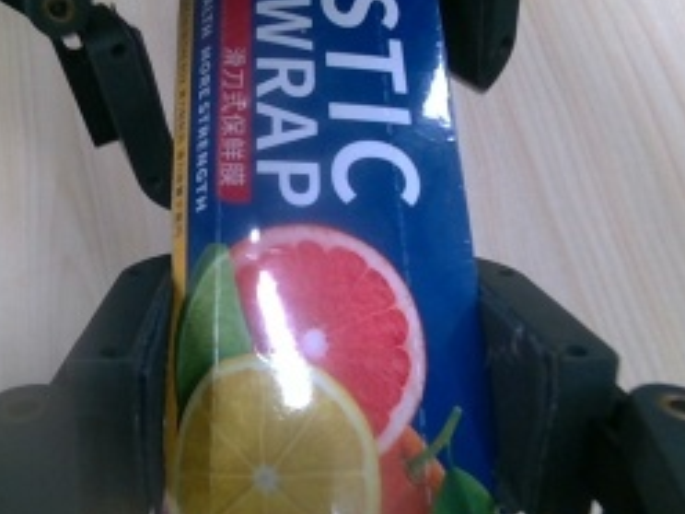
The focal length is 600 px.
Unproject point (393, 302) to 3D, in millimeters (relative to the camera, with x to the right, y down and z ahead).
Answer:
(6, 6, 80)

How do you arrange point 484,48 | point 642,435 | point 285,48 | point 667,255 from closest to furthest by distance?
point 642,435 < point 285,48 < point 484,48 < point 667,255

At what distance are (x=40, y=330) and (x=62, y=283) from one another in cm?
2.3

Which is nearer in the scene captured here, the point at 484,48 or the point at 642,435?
the point at 642,435

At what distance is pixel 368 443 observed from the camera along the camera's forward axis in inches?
2.88

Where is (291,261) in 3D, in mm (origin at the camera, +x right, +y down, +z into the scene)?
(-7, 1, 79)

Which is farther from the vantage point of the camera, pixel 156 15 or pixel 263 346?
pixel 156 15

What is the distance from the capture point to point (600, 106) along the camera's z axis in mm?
306

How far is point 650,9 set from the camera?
1.075 ft

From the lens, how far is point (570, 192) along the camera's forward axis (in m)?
0.290

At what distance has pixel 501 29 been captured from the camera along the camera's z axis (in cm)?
14.2

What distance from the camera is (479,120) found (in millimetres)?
298

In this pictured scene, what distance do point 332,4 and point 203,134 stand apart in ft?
0.109

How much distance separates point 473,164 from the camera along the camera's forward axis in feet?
0.951

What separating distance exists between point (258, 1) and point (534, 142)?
22.5 cm

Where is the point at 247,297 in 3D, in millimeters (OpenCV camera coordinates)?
(-12, 5, 76)

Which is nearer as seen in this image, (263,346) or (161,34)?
(263,346)

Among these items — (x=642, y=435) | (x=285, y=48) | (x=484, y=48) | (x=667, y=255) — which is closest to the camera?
(x=642, y=435)

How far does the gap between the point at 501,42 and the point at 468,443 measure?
0.101 m

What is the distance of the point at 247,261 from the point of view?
78mm

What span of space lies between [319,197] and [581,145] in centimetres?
24.8

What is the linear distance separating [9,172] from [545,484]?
0.894ft

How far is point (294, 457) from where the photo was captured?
71mm
